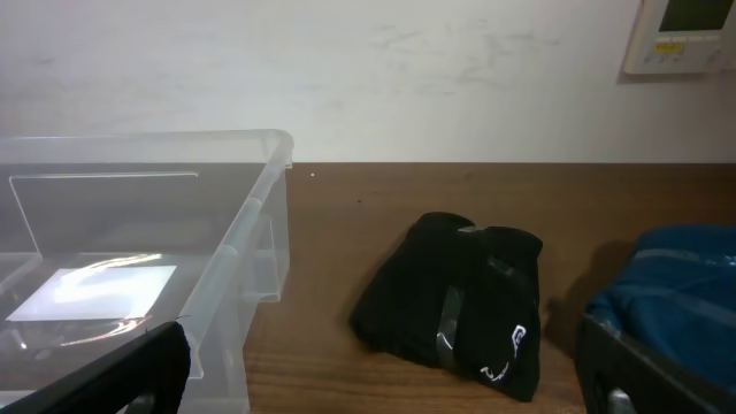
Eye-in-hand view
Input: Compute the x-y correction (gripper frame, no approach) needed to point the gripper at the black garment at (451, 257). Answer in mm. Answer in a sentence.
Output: It's 72 millimetres right and 99 millimetres down in the gripper's frame.
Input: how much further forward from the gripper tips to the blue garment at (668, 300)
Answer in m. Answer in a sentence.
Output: Along the gripper's pointing direction, the blue garment at (668, 300) lies ahead of the fingertips by 0.143 metres.
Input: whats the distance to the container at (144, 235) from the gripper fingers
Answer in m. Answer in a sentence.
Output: The Euclidean distance from the gripper fingertips to the container at (144, 235) is 0.387 metres.
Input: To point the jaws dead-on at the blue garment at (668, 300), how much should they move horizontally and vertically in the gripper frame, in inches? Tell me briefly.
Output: You'd move 8.6 inches right and 4.0 inches down.
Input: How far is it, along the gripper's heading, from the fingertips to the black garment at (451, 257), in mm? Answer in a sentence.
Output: To be level with the black garment at (451, 257), the gripper must still advance 198 millimetres.
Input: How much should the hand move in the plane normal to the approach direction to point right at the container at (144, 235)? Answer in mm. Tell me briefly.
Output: Shift 240 millimetres left and 124 millimetres down.
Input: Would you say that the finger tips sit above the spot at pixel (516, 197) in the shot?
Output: No.
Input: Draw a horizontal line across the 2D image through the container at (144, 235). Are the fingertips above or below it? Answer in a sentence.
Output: The fingertips appear below the container at (144, 235) in the 2D image.
